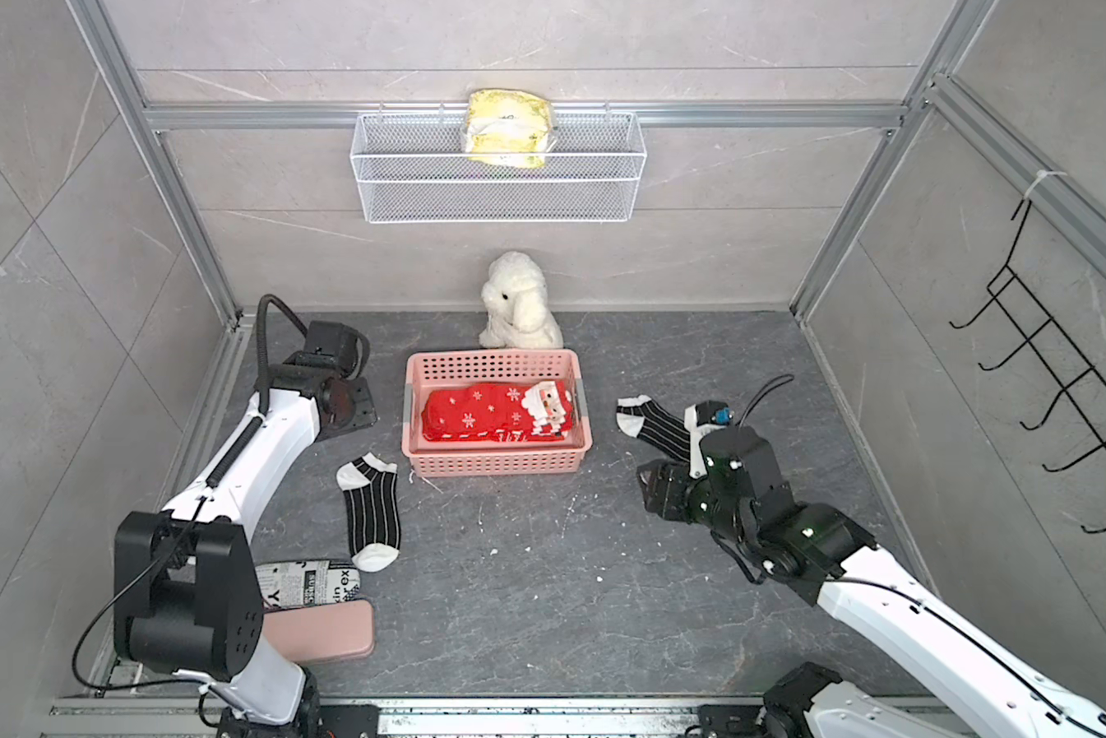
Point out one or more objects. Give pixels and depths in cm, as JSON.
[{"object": "white plush toy", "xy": [513, 295], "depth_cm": 99.3}]
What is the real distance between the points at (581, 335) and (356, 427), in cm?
54.8
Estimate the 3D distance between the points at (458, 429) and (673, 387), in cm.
41.3
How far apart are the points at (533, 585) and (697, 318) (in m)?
0.651
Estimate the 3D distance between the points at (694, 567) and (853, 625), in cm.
38.5
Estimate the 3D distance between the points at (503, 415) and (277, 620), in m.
0.454
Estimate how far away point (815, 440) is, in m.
1.041
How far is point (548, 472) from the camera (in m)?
0.968
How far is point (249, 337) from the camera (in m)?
1.202
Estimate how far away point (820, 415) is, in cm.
107.1
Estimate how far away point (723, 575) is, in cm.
89.0
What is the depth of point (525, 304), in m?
0.978
